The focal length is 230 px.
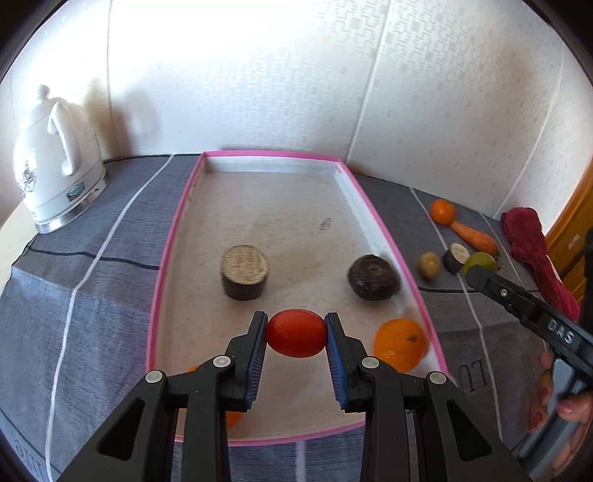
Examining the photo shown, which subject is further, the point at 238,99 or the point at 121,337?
the point at 238,99

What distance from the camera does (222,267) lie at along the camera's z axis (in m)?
0.15

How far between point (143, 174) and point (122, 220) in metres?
0.10

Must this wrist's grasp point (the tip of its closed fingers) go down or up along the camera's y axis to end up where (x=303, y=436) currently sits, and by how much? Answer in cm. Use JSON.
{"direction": "down", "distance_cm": 5.5}

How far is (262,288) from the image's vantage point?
6.39 inches

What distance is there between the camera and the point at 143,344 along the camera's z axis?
5.03 inches

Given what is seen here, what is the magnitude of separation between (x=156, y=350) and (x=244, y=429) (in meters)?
0.07

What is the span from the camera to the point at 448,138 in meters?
0.26

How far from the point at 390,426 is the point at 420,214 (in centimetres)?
31.0

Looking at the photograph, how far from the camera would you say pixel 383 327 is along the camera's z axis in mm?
146

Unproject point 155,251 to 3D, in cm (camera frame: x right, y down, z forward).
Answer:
(-12.9, -0.7, 18.2)

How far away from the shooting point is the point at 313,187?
279 mm

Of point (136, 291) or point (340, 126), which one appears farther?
point (340, 126)

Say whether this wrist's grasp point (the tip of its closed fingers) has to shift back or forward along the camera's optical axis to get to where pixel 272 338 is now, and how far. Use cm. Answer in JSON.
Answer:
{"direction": "back", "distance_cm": 2.6}

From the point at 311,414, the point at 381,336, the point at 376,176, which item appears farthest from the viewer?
the point at 376,176

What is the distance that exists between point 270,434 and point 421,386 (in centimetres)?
9.5

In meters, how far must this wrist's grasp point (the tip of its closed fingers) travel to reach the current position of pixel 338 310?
0.05

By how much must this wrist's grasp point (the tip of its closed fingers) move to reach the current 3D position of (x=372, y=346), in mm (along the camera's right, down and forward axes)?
(58, 31, 26)

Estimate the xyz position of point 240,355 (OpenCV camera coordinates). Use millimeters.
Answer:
(-21, 38, 81)

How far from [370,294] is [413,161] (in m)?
0.26

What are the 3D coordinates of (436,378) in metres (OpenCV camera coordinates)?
(0.051, 0.043, 0.062)

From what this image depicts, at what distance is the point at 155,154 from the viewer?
292mm

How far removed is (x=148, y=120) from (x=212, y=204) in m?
0.20

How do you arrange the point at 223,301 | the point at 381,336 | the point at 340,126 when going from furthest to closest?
the point at 340,126
the point at 223,301
the point at 381,336

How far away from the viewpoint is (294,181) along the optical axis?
0.28 metres

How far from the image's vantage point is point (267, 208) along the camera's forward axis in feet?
0.78
